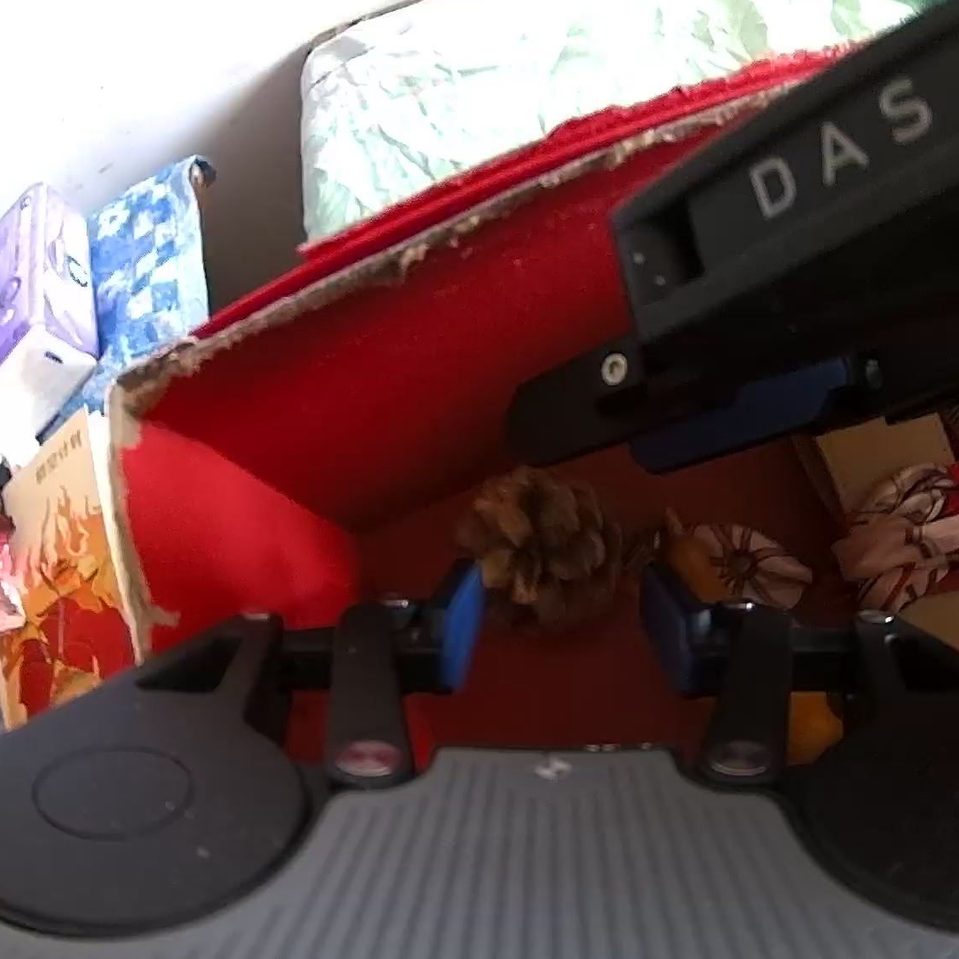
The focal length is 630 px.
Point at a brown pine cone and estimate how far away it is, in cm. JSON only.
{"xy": [541, 535], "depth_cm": 17.8}
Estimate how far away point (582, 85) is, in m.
0.315
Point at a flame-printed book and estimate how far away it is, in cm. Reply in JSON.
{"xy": [79, 635], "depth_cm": 21.7}
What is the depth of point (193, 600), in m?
0.104
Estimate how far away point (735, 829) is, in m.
0.049
